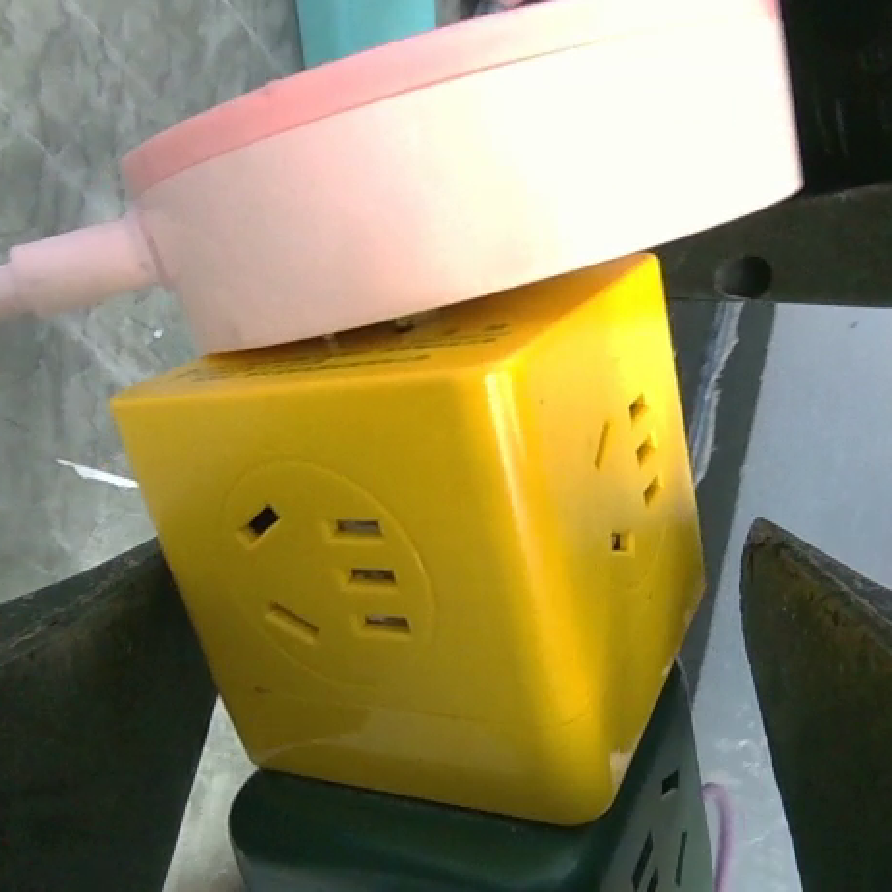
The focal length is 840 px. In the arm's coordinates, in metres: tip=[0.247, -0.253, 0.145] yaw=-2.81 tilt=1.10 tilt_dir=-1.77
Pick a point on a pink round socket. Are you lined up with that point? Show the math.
Pink round socket: at (564, 24)
Going straight down, the gripper lands at: (490, 531)
Gap right in the image ≈ -0.040 m (measured parallel to the ground, though from here the point appears right of the landing spot)
Gap up in the image ≈ 0.059 m
Image right, in the arm's axes = (cos(yaw), sin(yaw)) = (cos(-2.81), sin(-2.81)) = (-0.946, -0.326)
Image up, in the arm's axes = (-sin(yaw), cos(yaw)) = (0.326, -0.946)
Move = gap right · image right + gap up · image up = -0.040 · (-0.946, -0.326) + 0.059 · (0.326, -0.946) = (0.057, -0.043) m
New position = tip + move = (0.247, -0.253) + (0.057, -0.043) = (0.304, -0.296) m
Length of the move = √(0.057² + (-0.043)²) = 0.071 m
Lined up (within 0.02 m)? 0.071 ≥ 0.02, so no
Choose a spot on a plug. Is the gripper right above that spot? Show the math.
Plug: at (416, 477)
Going straight down, the gripper lands at: (490, 531)
Gap right in the image ≈ -0.048 m
Gap up in the image ≈ 0.013 m
Image right, in the arm's axes = (cos(yaw), sin(yaw)) = (cos(-2.81), sin(-2.81)) = (-0.946, -0.326)
Image up, in the arm's axes = (-sin(yaw), cos(yaw)) = (0.326, -0.946)
Move = gap right · image right + gap up · image up = -0.048 · (-0.946, -0.326) + 0.013 · (0.326, -0.946) = (0.050, 0.003) m
New position = tip + move = (0.247, -0.253) + (0.050, 0.003) = (0.297, -0.250) m
Length of the move = √(0.050² + 0.003²) = 0.050 m
Lined up (within 0.02 m)? 0.050 ≥ 0.02, so no
